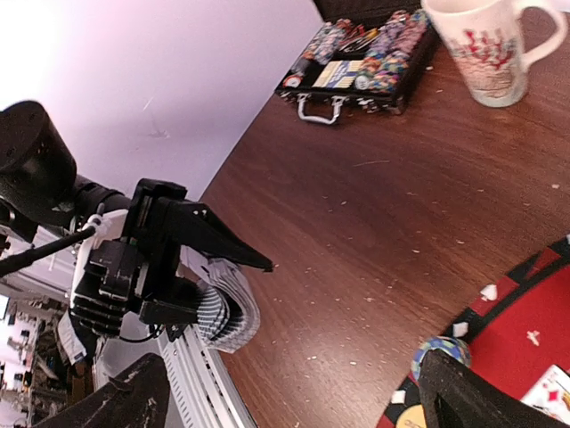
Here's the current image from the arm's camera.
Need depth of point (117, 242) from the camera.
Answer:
14 centimeters
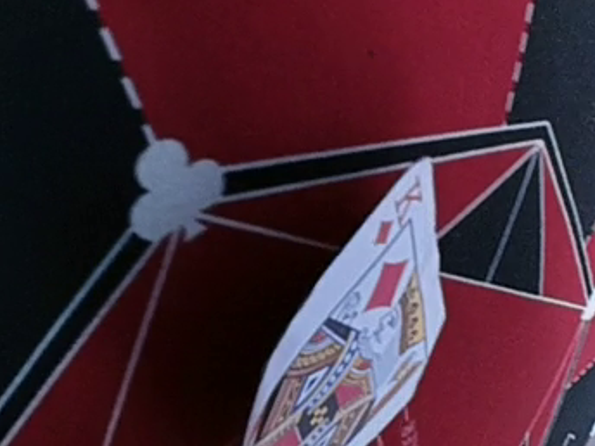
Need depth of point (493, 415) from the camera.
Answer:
20 centimeters
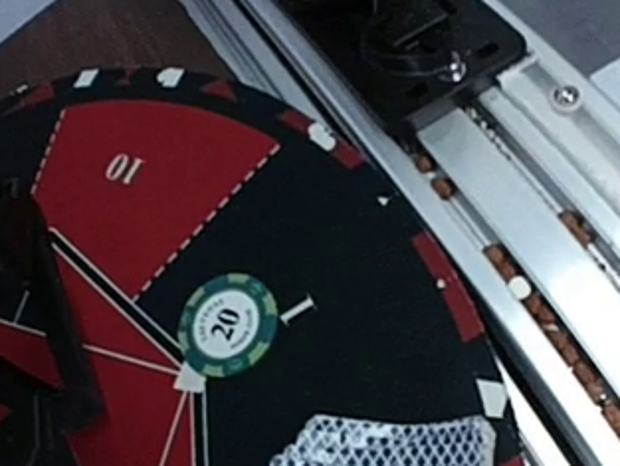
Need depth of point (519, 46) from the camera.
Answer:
25 centimeters
